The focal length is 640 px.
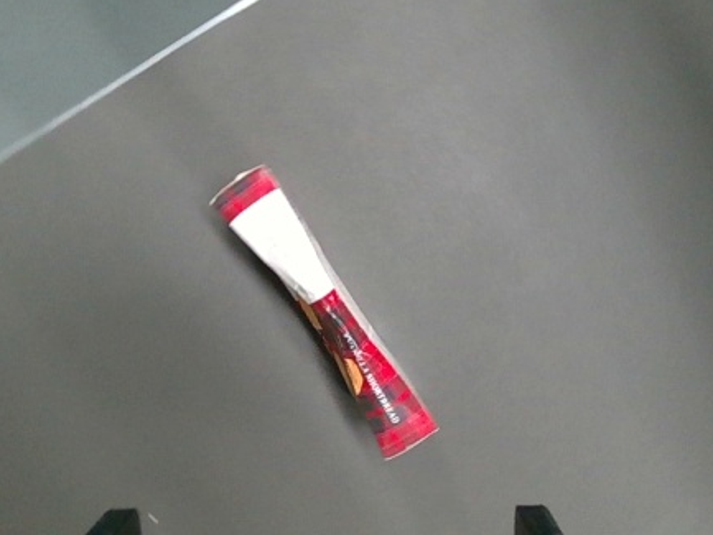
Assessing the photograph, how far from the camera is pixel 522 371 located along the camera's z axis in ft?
1.738

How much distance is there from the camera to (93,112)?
1.661ft

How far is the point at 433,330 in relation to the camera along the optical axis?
1.724 ft

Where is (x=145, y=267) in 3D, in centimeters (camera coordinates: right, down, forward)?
(-16.8, 0.1, 51.5)

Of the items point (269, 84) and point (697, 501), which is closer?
point (269, 84)

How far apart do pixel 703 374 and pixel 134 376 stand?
480 millimetres

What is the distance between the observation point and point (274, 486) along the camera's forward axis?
1.739 ft

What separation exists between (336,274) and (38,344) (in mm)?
248

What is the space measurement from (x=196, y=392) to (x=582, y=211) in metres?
0.350

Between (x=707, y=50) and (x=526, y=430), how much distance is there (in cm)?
34.3

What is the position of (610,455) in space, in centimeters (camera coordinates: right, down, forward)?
(21.9, 16.2, 53.6)

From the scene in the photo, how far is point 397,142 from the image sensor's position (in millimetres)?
514

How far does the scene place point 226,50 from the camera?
50.6cm

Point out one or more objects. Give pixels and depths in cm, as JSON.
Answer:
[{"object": "red cookie box", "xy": [323, 315], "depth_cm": 41.4}]

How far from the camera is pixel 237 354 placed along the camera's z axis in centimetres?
52.2

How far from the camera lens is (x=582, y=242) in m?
0.524
